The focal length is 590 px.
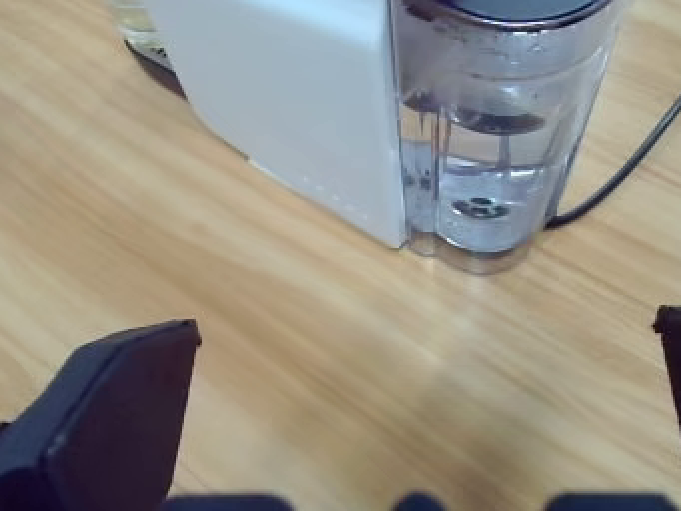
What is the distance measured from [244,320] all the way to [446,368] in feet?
0.399

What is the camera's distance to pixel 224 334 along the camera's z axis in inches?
13.85

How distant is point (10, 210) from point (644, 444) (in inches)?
16.27

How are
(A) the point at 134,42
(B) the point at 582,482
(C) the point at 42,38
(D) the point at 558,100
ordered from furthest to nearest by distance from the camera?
(C) the point at 42,38, (A) the point at 134,42, (B) the point at 582,482, (D) the point at 558,100

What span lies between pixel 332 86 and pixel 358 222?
9.9cm

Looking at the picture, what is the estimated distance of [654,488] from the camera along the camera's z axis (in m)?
0.270

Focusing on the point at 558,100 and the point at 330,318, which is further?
the point at 330,318

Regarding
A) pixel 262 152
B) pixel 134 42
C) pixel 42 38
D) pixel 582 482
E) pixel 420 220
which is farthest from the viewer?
pixel 42 38

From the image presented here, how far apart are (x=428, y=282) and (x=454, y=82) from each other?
0.139m

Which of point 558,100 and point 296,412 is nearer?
point 558,100

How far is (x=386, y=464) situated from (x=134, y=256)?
0.205m

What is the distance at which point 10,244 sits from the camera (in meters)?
0.407

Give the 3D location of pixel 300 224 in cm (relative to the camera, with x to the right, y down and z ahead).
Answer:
(-2.5, -1.9, 38.9)

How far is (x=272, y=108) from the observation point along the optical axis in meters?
0.348

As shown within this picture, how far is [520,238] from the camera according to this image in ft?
1.079

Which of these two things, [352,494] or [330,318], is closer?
[352,494]

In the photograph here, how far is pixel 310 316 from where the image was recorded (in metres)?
0.352

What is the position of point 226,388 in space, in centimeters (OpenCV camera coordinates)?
(-6.3, 7.4, 33.3)

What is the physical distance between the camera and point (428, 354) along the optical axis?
0.328 metres

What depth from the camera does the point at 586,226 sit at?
361 mm

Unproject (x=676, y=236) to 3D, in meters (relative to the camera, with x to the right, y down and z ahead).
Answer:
(0.205, -0.013, 0.349)

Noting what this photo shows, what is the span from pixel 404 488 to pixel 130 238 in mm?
234

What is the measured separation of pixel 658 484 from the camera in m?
0.270
